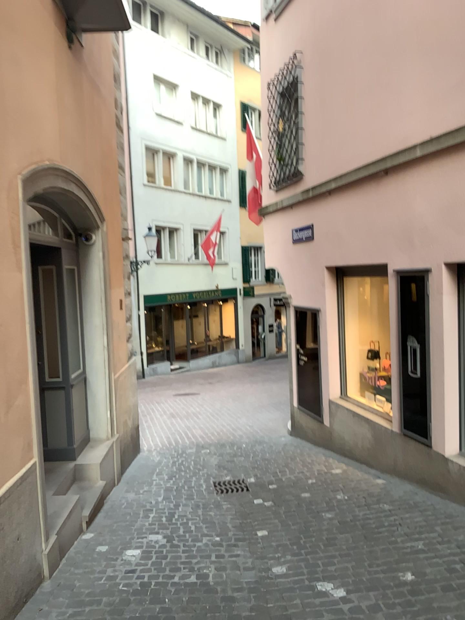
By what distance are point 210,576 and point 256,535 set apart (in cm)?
75

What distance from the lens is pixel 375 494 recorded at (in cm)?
486

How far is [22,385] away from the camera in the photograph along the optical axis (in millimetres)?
3172

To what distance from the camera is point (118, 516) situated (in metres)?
4.53

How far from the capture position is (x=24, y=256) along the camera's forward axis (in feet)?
10.5

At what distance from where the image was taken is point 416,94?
184 inches

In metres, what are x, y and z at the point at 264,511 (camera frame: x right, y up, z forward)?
(0.27, -1.80, 4.61)

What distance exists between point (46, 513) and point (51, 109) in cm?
300

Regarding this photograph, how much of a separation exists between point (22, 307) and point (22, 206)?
24.7 inches

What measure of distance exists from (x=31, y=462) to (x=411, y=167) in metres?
3.99

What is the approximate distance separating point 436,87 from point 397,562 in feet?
12.5

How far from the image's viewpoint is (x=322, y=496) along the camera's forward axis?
4895mm

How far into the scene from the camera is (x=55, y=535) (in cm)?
373

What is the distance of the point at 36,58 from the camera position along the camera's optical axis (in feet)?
12.2

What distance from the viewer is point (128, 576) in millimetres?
3441

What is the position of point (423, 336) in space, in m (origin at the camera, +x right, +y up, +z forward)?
(1.76, -0.26, 4.79)

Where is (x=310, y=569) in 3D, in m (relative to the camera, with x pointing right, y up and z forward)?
(0.51, -1.75, 3.47)
